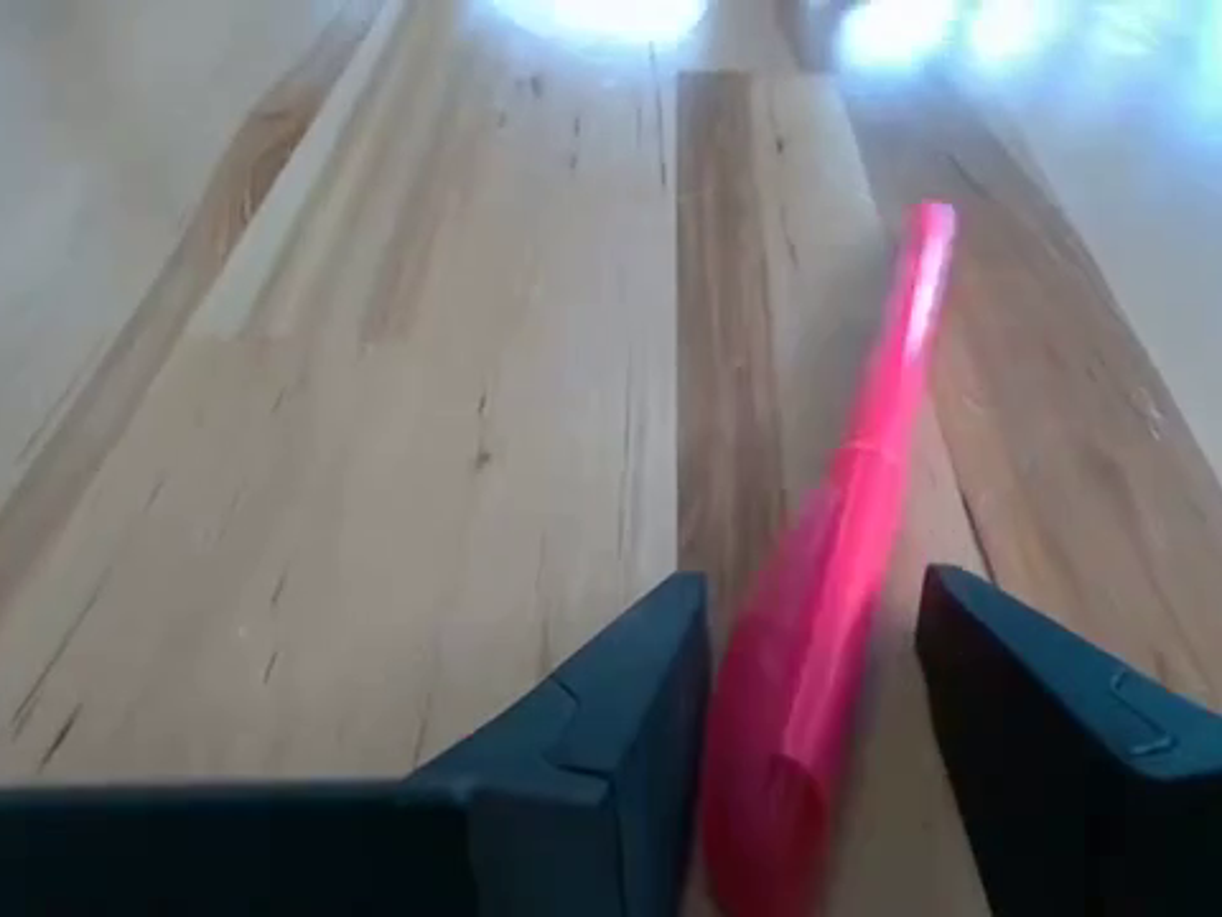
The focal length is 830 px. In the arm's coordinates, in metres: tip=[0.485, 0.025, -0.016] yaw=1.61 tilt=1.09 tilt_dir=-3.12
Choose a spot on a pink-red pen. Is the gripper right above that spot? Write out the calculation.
Pink-red pen: at (851, 520)
Going straight down, the gripper lands at: (815, 605)
Gap right in the image: about 0.002 m
Gap up in the image: about 0.001 m
Image right, in the arm's axes = (cos(yaw), sin(yaw)) = (cos(1.61), sin(1.61)) = (-0.039, 0.999)
Image up, in the arm's axes = (-sin(yaw), cos(yaw)) = (-0.999, -0.039)
Move = gap right * image right + gap up * image up = 0.002 * (-0.039, 0.999) + 0.001 * (-0.999, -0.039) = (-0.001, 0.002) m
Goal = tip + move = (0.485, 0.025) + (-0.001, 0.002) = (0.484, 0.027) m
Length of the move = sqrt((-0.001)^2 + 0.002^2) = 0.002 m
Lined up (within 0.02 m)? 0.002 < 0.02, so yes
